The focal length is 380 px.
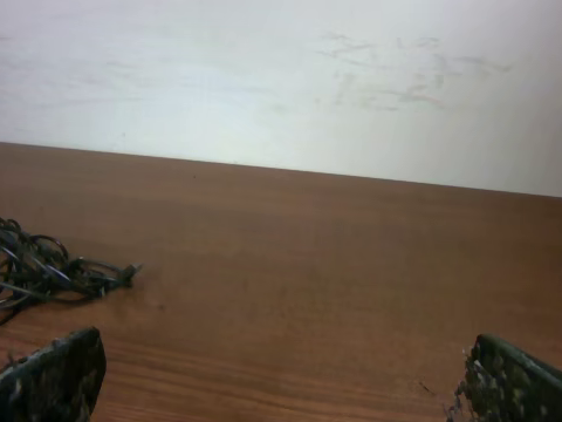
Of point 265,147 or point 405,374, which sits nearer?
point 405,374

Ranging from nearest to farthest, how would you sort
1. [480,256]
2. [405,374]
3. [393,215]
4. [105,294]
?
[405,374] < [105,294] < [480,256] < [393,215]

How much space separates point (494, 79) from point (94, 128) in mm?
632

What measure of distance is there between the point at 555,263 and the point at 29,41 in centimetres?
79.3

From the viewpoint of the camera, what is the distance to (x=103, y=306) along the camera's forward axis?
0.342 metres

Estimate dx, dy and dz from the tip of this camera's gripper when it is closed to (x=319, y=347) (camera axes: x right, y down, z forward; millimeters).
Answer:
(29, 78, 217)

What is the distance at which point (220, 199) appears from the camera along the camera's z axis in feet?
1.731

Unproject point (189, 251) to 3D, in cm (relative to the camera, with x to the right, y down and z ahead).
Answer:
(-10.0, 4.4, 42.0)

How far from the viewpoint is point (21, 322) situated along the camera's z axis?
0.323m

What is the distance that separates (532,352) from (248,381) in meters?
0.238

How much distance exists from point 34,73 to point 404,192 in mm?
617

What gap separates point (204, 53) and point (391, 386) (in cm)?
50.3

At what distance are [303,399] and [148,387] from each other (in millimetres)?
112

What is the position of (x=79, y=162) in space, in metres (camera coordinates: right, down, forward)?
(-0.326, -0.078, 0.620)

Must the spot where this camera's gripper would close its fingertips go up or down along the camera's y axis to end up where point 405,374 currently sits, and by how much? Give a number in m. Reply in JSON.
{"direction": "down", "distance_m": 0.092}

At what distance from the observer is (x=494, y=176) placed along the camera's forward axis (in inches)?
23.36

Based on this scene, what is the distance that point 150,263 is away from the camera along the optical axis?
400 millimetres

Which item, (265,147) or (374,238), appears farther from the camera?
(265,147)

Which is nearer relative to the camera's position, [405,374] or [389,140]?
[405,374]

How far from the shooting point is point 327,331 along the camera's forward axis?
327 millimetres

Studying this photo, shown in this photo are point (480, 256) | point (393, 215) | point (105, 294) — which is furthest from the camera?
point (393, 215)

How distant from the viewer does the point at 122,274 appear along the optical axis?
369 mm

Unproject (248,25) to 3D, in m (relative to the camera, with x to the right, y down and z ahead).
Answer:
(-0.045, -0.264, 0.539)

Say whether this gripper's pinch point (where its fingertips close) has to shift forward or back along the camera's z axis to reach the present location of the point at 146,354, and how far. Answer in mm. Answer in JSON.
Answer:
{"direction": "forward", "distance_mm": 205}

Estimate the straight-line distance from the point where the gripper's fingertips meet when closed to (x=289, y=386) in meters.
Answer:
0.207

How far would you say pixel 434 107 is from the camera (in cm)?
55.7

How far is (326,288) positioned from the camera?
0.375 m
